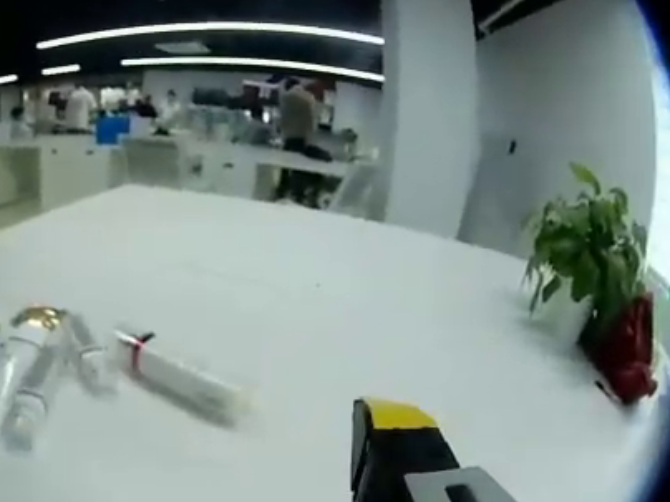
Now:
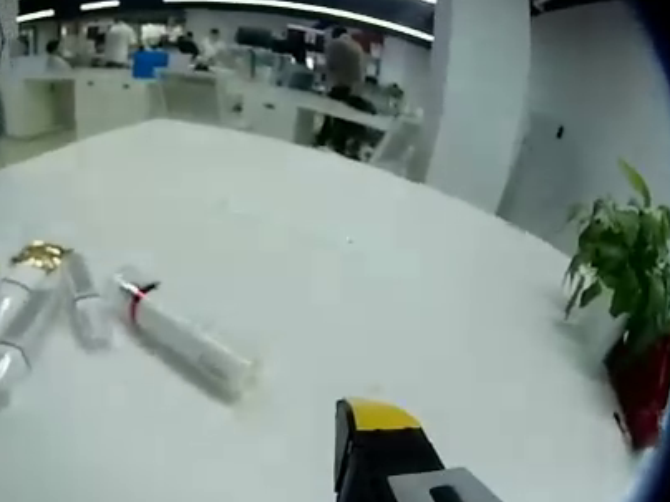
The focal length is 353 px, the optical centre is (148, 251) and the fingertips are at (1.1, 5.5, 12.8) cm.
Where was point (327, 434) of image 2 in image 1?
[335, 442]
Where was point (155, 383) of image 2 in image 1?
[159, 420]
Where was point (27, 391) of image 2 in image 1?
[45, 436]
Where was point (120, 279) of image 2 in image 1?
[119, 333]
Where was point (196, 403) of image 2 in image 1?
[198, 434]
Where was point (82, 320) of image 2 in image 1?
[88, 371]
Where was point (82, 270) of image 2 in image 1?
[82, 328]
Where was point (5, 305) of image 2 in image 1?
[13, 361]
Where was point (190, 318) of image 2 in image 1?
[187, 361]
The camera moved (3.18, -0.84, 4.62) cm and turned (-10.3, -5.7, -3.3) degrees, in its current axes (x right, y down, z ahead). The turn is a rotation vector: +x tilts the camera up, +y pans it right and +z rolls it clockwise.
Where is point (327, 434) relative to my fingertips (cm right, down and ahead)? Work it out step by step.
Match in image 1: (335, 442)
Lens distortion: too large to triangulate
Estimated depth ≈ 23.3 cm
Right of the camera ≈ 14.7 cm
Down from the camera ≈ 15.0 cm
Offset = (right, down, depth) − fingertips = (14.7, 15.0, 23.3) − (1.1, 5.5, 12.8) = (13.6, 9.5, 10.5) cm
Between the fingers? no
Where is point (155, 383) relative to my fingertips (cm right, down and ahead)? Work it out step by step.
Match in image 1: (159, 420)
Lens distortion: too large to triangulate
Estimated depth ≈ 28.5 cm
Right of the camera ≈ 0.6 cm
Down from the camera ≈ 11.2 cm
Offset = (right, down, depth) − fingertips = (0.6, 11.2, 28.5) − (1.1, 5.5, 12.8) = (-0.5, 5.7, 15.7) cm
Between the fingers? no
